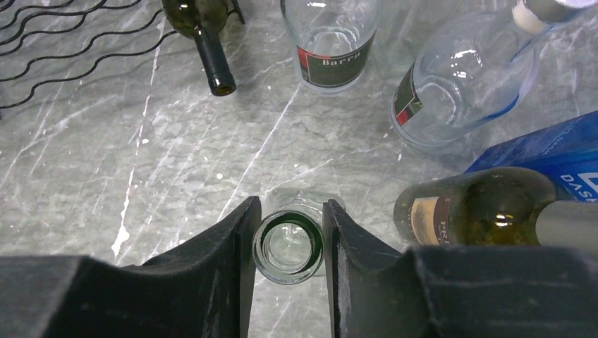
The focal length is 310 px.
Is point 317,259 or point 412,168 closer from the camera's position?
point 317,259

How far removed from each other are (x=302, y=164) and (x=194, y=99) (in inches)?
6.62

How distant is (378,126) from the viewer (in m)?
0.39

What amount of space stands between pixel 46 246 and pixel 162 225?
0.16 metres

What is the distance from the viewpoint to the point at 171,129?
401 mm

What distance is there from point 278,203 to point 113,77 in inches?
11.31

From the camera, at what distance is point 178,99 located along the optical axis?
0.41 metres

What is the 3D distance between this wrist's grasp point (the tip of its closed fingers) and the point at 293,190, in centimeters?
23.4

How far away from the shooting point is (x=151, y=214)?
1.280ft

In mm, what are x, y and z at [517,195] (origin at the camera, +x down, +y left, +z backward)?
(15, -119, -168)

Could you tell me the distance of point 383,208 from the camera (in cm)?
37.4

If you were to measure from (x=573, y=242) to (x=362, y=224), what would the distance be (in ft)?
0.82

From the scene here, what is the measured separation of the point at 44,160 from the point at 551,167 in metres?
0.57

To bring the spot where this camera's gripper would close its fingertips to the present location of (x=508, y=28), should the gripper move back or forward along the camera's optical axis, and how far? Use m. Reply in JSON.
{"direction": "forward", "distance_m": 0.039}

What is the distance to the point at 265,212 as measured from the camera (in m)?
0.38

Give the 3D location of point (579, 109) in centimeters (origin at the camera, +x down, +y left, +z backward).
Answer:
(-7.2, -33.9, -37.3)

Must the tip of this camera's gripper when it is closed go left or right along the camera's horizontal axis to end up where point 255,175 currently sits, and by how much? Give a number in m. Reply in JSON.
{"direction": "left", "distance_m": 0.056}

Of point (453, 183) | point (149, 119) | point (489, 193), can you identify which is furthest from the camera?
point (149, 119)

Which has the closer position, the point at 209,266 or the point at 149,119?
the point at 209,266

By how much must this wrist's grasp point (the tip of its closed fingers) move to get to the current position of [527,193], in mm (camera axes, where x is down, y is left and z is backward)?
(-4, -128, -17)

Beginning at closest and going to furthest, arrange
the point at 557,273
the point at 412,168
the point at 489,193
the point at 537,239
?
the point at 557,273, the point at 537,239, the point at 489,193, the point at 412,168

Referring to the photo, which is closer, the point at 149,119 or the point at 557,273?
the point at 557,273

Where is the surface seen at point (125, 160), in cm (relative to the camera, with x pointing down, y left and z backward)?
(-1.0, 23.6, -40.1)

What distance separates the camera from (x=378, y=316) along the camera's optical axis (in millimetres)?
52

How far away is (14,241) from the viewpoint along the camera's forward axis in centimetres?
39.7

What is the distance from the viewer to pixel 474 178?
0.660ft

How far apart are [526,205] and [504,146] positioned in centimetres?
20.1
